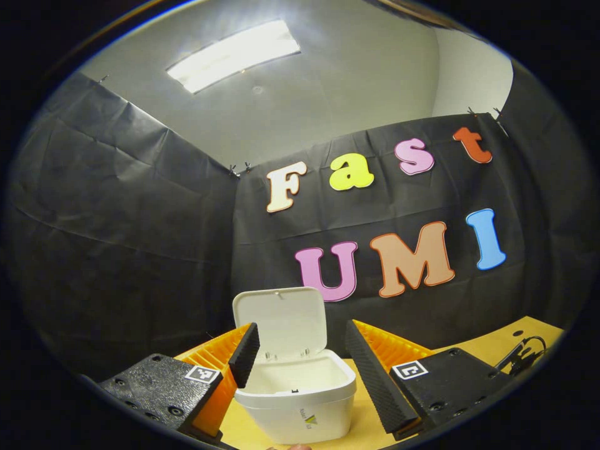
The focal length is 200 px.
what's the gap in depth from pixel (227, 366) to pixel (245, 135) Around 2000 millimeters
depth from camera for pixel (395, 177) Around 840 millimeters
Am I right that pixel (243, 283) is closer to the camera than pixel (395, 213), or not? No
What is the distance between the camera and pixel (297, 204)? Around 1050 millimeters
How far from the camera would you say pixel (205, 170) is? Around 978 millimeters
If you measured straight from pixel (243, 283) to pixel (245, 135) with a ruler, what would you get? Around 1922 millimeters
